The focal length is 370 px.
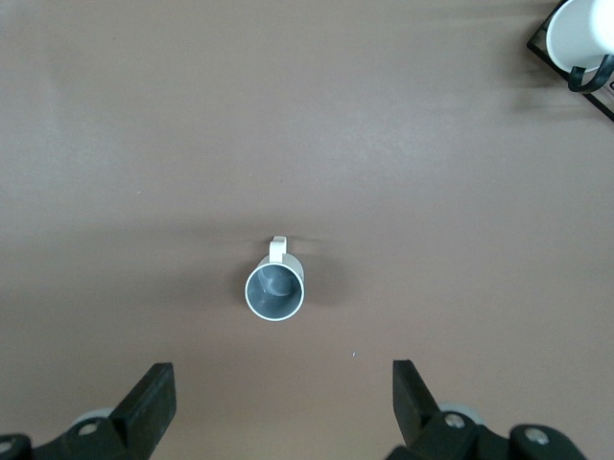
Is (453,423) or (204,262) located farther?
(204,262)

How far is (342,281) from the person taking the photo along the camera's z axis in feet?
1.979

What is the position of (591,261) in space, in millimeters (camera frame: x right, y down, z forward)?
(453, 48, 590)

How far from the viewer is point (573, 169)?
1.872 feet

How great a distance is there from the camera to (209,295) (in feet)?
2.005

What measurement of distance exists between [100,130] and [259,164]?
255 mm

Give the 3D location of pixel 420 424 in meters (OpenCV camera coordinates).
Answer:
(0.034, 0.059, 0.114)

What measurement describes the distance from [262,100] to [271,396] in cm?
48.8

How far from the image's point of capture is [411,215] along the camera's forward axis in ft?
1.921

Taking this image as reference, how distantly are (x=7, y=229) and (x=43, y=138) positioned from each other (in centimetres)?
16.3

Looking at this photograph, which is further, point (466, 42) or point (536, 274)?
point (536, 274)

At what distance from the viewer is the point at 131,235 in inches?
23.58

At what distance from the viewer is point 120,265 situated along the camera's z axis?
0.606 meters

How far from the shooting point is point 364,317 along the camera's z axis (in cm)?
61.1

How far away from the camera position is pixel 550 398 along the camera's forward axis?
2.046 feet

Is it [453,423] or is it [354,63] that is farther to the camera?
[354,63]

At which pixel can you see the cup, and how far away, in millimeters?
(276, 287), 599 millimeters

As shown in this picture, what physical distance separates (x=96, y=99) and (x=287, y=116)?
29.7 centimetres
